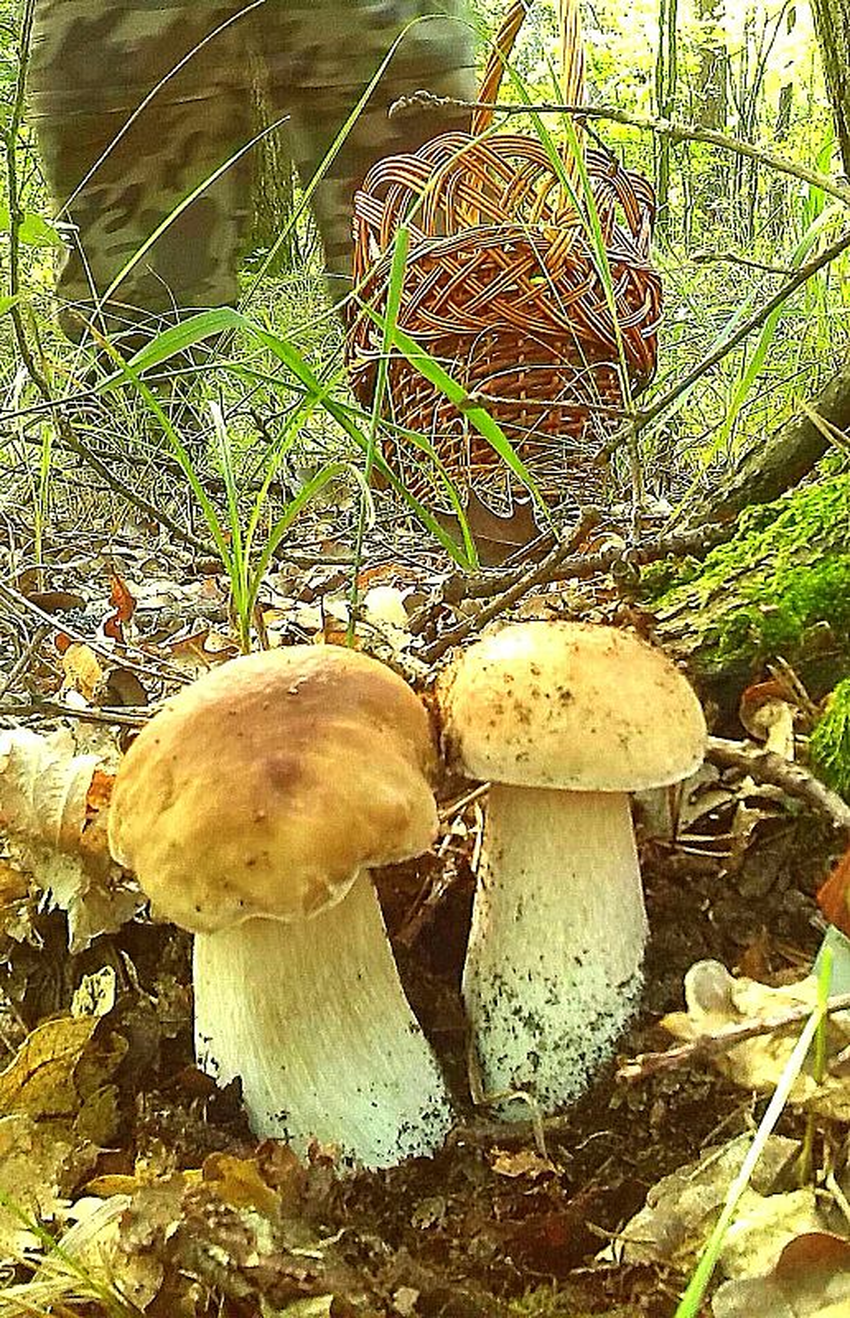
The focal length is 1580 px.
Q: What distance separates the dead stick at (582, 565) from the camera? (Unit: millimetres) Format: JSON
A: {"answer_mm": 516}
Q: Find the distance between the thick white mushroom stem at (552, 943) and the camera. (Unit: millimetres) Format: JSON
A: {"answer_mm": 419}
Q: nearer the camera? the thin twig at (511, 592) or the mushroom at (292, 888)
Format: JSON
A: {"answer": "mushroom"}
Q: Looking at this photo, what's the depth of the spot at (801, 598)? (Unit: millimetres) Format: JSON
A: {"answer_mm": 467}
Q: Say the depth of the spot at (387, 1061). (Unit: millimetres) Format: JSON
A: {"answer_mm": 405}
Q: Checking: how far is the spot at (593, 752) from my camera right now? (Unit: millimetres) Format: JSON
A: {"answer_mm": 386}
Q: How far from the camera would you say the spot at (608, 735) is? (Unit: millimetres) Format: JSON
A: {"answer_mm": 387}
